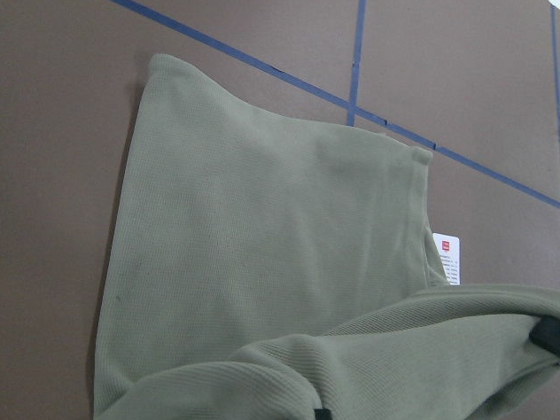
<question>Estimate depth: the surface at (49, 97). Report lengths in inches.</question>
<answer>About 12.6 in</answer>
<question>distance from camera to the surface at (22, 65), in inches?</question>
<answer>About 12.5 in</answer>
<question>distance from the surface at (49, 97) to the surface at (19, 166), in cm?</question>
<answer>About 6.0 cm</answer>
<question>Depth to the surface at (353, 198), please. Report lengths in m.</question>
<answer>About 0.434 m</answer>
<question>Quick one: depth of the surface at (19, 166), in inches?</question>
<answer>About 11.8 in</answer>
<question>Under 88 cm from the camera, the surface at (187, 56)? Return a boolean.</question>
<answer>True</answer>
